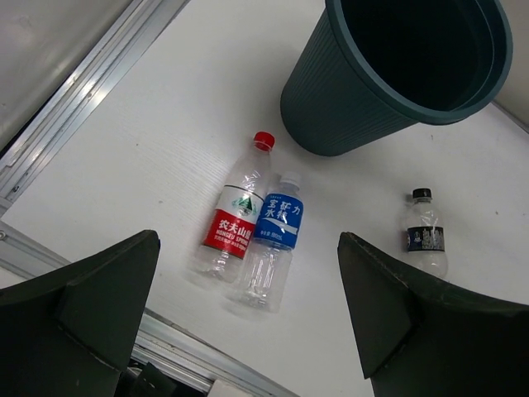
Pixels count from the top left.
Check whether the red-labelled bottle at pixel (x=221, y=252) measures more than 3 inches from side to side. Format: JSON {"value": false}
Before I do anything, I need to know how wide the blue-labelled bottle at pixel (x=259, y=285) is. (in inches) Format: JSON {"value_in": 2.4}
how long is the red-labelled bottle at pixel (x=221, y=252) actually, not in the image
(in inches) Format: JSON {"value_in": 8.9}
